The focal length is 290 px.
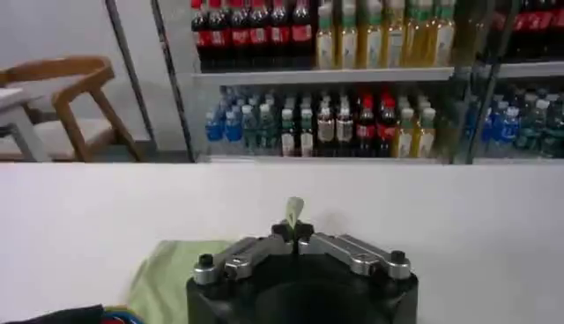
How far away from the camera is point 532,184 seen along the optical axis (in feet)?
0.945

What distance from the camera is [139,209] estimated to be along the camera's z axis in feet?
0.961

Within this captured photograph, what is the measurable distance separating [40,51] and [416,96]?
6.942 feet

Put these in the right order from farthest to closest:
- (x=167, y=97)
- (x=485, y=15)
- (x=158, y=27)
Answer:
(x=167, y=97) → (x=158, y=27) → (x=485, y=15)

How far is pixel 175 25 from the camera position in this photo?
3.392 feet

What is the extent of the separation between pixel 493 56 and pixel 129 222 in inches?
38.65

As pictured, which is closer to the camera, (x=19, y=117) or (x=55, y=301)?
(x=55, y=301)

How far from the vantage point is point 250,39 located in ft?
3.217

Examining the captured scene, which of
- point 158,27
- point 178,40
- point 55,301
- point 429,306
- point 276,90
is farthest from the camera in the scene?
point 276,90

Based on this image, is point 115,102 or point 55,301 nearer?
point 55,301

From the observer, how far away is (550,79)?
1.063m

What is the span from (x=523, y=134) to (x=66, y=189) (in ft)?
4.197

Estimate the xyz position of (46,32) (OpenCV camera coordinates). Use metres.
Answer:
(-1.379, -0.782, 1.667)

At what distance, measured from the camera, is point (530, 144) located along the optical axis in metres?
1.021

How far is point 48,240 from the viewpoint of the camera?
26.4cm

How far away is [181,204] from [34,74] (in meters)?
1.612

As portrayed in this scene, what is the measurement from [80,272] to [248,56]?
0.931 metres

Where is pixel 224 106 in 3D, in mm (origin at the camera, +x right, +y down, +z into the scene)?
(-256, -258, 1220)

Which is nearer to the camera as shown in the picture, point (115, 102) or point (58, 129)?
point (58, 129)

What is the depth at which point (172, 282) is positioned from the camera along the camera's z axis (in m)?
0.218

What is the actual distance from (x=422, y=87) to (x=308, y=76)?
0.494 m

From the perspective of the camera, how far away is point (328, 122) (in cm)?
106.4

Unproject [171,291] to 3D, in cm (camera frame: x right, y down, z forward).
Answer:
(-8.3, 9.0, 21.1)
